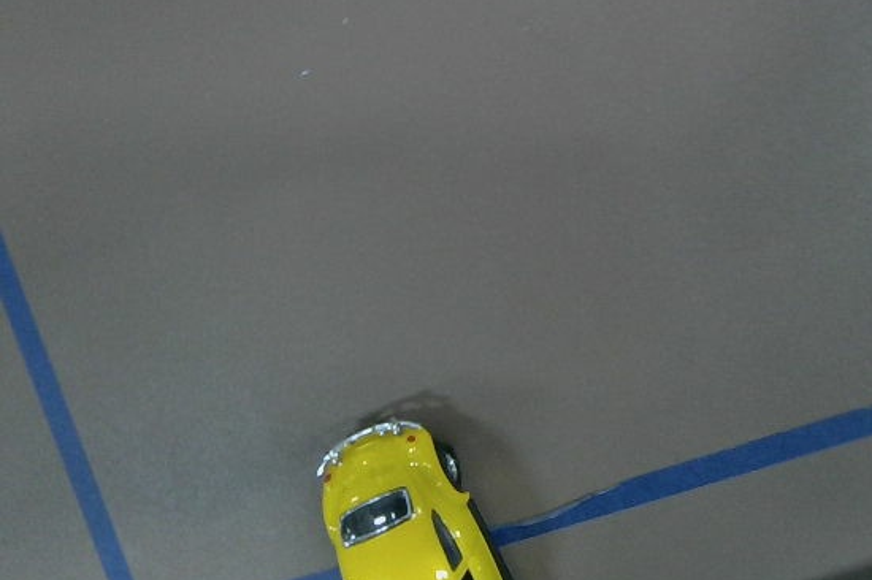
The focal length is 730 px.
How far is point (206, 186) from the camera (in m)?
0.27
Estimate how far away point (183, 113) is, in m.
0.27
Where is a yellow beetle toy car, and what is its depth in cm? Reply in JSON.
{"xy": [403, 523], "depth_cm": 22.9}
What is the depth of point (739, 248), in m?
0.25
